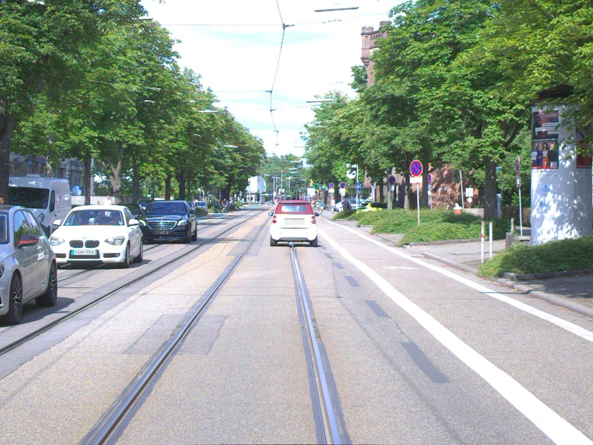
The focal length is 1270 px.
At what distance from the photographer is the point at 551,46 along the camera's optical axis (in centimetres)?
2753

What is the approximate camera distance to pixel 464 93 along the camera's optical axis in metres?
44.2

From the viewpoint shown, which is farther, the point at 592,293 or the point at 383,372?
the point at 592,293

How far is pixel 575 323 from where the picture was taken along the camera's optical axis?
647 inches

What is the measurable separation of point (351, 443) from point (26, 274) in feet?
26.4

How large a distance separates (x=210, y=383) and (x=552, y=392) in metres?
2.78

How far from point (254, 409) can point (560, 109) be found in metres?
22.7

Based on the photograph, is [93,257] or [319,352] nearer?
[319,352]

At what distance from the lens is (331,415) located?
9.13m

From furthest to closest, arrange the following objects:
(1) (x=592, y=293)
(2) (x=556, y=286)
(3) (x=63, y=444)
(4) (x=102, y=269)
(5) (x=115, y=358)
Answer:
(4) (x=102, y=269), (2) (x=556, y=286), (1) (x=592, y=293), (5) (x=115, y=358), (3) (x=63, y=444)

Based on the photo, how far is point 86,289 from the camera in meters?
21.0

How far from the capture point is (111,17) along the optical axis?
40.9 m

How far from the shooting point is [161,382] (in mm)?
10618

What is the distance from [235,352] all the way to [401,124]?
60.8 metres

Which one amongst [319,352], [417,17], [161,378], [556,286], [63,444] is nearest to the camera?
[63,444]

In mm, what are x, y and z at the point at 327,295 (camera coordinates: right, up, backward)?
(482, -1145, -20099)

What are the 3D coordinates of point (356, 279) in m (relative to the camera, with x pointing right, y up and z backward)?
(1.14, -1.09, -24.25)

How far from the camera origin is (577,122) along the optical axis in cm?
3159

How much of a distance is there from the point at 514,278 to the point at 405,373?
48.0 ft

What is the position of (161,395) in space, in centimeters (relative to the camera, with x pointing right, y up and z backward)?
(-104, -133, -982)

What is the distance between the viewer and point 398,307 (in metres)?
18.3

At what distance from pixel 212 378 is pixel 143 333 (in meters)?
3.52

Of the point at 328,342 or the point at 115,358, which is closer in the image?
the point at 115,358
